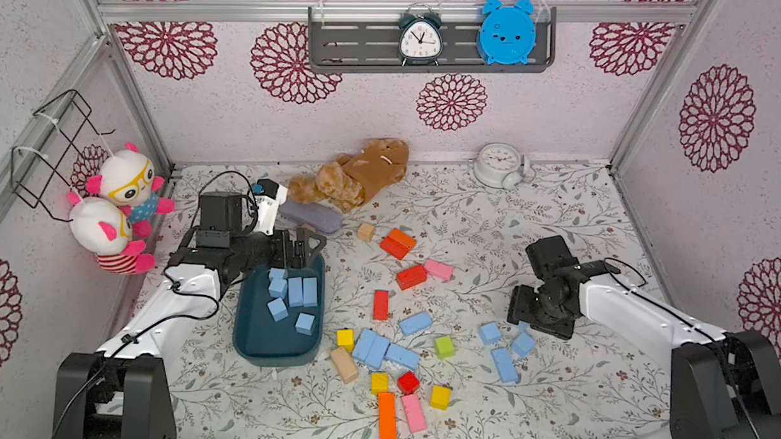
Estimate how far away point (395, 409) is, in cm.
85.2
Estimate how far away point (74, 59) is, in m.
0.906
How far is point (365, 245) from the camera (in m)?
1.081
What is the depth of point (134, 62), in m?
1.050
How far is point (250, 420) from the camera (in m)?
0.841
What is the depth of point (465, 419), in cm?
84.1
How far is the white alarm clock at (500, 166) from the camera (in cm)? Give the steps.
Real span ≈ 14.0 cm
Opposite edges: (481, 147), (519, 185)
Span in the image = √((519 − 481)² + (185 − 147)²) = 54 px
Focal length ≈ 480 px
Depth = focal length × real span / span in the image = 480 × 14.0 / 54 = 124.4 cm
